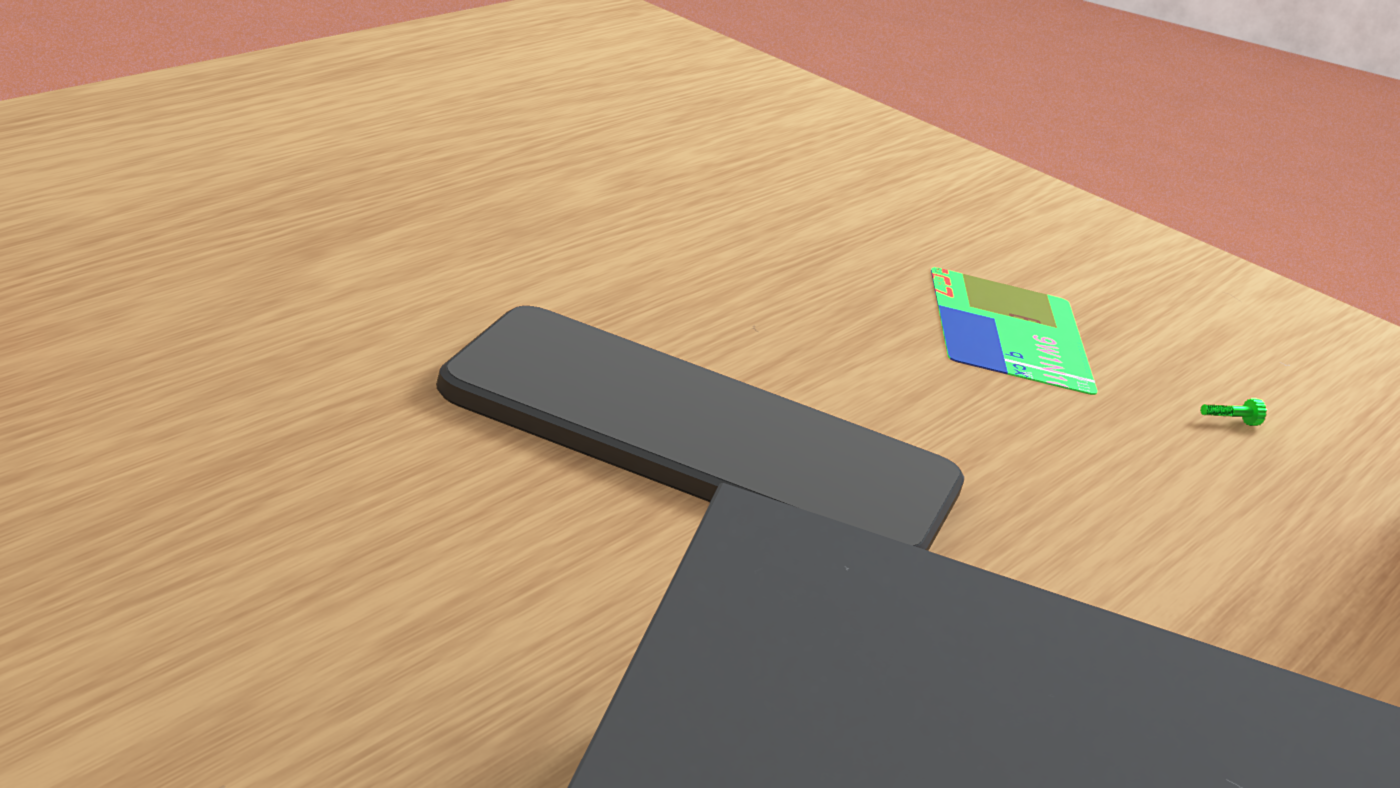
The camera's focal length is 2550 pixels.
Work out how far point (1065,663) is from the card @ (1011,331).

Somewhere around 36.3 cm.

I'd like the distance from the camera to the phone @ (694,425).

Approximately 75.8 cm.

So how far away from us is the card @ (1011,331) in this picture?

Looks like 91.6 cm.

